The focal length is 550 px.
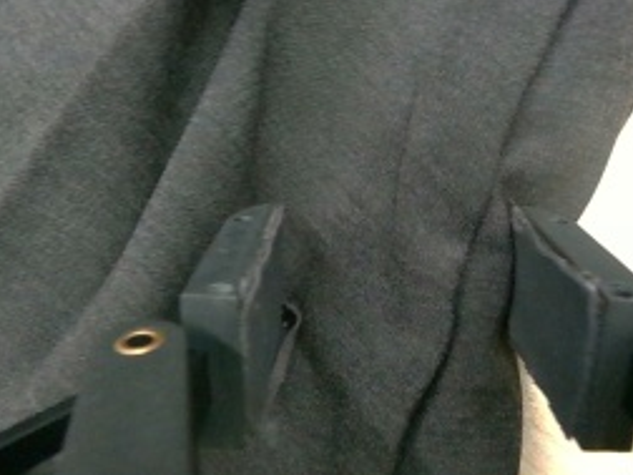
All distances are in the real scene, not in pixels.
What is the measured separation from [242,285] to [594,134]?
0.286 ft

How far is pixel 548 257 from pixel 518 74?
0.174 ft

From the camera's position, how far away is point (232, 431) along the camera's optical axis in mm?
76

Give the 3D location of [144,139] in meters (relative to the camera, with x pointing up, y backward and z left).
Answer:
(0.023, -0.128, 0.040)

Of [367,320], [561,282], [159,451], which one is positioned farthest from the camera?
[367,320]

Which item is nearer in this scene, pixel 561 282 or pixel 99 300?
pixel 561 282

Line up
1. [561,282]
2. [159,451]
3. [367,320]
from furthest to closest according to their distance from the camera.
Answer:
[367,320], [561,282], [159,451]

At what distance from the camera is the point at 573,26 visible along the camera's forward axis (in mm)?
120

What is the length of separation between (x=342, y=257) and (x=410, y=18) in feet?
0.201

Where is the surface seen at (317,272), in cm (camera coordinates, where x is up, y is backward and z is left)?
(-0.7, -11.6, 0.0)

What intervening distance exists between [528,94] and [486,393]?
66 millimetres

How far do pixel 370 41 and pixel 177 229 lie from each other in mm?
65

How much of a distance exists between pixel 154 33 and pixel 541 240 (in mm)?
99

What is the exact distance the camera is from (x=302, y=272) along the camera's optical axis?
117mm

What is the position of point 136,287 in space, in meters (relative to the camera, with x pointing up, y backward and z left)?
(-0.010, -0.109, 0.035)

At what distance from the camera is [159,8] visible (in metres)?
0.130

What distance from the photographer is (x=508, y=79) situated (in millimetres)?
117

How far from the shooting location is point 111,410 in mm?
59

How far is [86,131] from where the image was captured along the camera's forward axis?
0.405 ft

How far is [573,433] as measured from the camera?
76mm

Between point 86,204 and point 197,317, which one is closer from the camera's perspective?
point 197,317

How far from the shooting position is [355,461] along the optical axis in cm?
10.2
